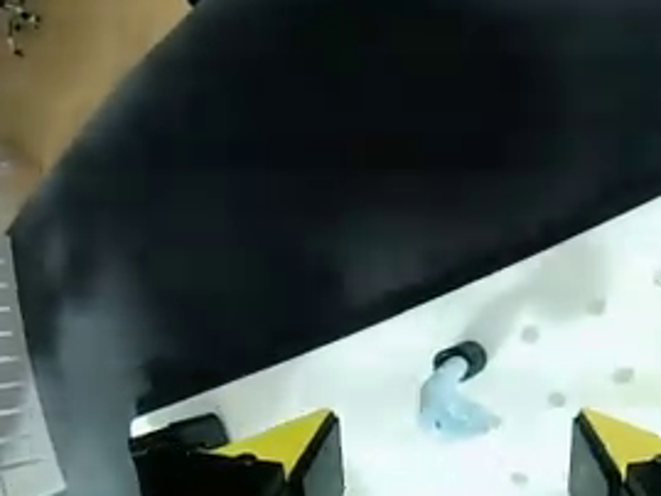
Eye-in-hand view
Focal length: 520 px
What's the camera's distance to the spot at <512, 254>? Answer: 14 centimetres
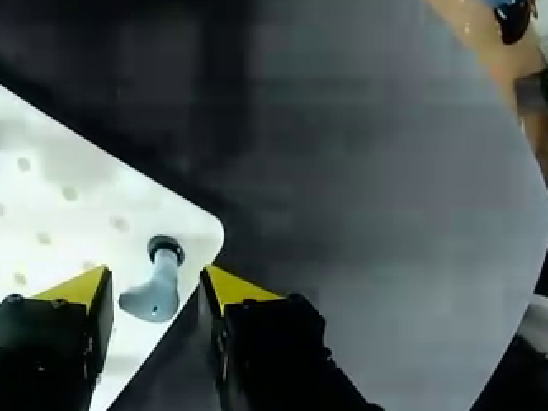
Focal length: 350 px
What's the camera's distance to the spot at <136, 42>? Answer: 12 centimetres
